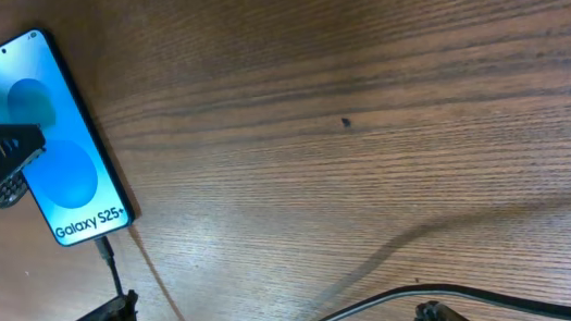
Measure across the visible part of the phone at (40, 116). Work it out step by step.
True size ≈ 16.1 cm
Edge pixels: (4, 44), (99, 234)
Size in pixels = √((99 - 4)² + (234 - 44)²) = 212 px
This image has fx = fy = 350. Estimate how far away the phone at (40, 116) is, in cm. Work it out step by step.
Depth = focal length · true size / size in pixels = 350 · 16.1 / 212 = 26.6 cm
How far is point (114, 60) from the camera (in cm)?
23.4
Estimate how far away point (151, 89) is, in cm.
22.6
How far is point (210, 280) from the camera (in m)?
0.264
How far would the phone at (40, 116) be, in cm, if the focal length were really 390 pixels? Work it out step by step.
Depth = focal length · true size / size in pixels = 390 · 16.1 / 212 = 29.6 cm
